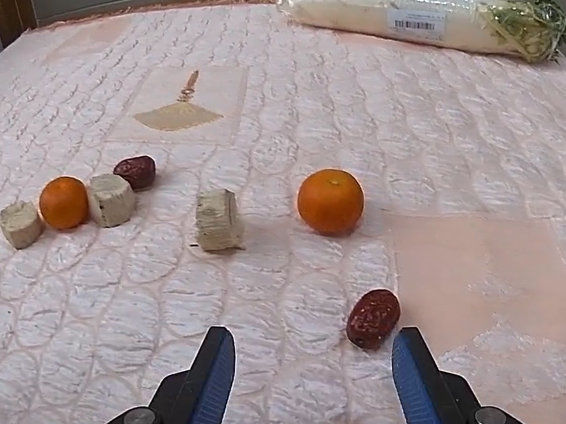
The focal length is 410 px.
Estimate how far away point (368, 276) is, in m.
0.20
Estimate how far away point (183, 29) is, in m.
0.46
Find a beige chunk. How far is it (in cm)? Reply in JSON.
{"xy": [21, 222], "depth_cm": 20.9}
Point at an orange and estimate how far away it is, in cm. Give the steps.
Pixel: (331, 195)
Opposite edges: (297, 201), (364, 201)
Size in pixels = 364 - 297 = 67 px
Actual size: about 3.4 cm
Depth = focal length * actual size / size in pixels = 410 * 3.4 / 67 = 20.8 cm
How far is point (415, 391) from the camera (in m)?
0.09
